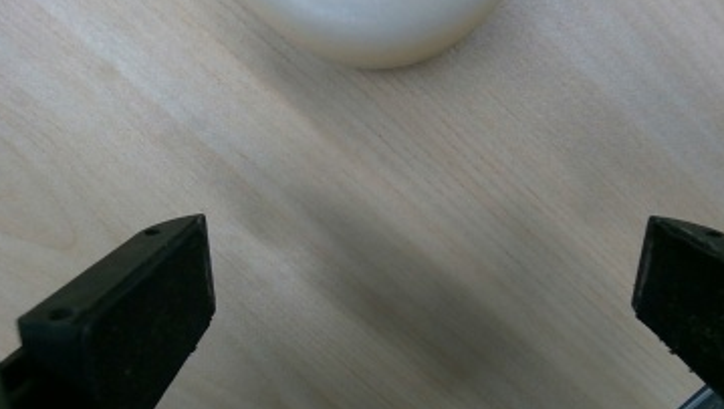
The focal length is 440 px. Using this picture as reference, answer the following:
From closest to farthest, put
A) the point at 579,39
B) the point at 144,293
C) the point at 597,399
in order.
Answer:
the point at 144,293, the point at 579,39, the point at 597,399

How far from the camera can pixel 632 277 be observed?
12.4 centimetres

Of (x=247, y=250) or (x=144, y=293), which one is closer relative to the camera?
(x=144, y=293)

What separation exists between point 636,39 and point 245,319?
0.134 m

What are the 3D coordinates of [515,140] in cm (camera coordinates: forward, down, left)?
(11.8, -1.8, -4.2)

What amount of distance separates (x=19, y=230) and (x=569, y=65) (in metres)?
0.161

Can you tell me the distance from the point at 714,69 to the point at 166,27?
14.6cm

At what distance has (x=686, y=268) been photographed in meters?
0.074

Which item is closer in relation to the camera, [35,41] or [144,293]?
[144,293]

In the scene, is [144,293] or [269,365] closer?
[144,293]

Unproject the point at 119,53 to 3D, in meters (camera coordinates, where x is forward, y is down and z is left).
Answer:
(0.119, -0.040, 0.064)

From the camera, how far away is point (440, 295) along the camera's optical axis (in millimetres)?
128

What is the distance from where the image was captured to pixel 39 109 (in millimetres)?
123

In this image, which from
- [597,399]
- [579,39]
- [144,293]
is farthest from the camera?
[597,399]

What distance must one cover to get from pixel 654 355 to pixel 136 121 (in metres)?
0.167

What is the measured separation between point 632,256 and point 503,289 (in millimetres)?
38

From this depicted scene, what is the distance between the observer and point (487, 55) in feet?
0.374

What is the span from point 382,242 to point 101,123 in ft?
0.275

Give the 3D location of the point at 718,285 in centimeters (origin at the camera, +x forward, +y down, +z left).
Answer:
(6.7, 1.3, -5.8)

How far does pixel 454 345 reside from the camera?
13.2 cm

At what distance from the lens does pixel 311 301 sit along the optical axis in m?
0.131

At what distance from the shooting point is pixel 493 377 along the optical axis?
133 mm

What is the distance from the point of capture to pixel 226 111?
0.120 meters
